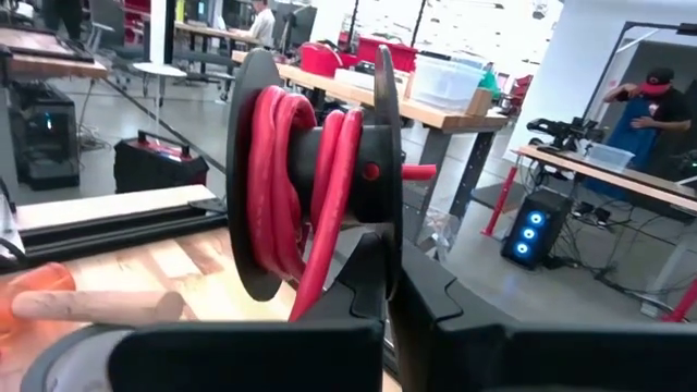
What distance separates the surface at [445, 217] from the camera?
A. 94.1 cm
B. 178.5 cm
B.
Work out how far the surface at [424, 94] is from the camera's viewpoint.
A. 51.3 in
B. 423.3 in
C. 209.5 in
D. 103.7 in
A.
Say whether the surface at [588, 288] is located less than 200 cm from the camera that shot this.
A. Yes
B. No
B.
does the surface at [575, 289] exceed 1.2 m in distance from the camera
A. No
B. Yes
B.
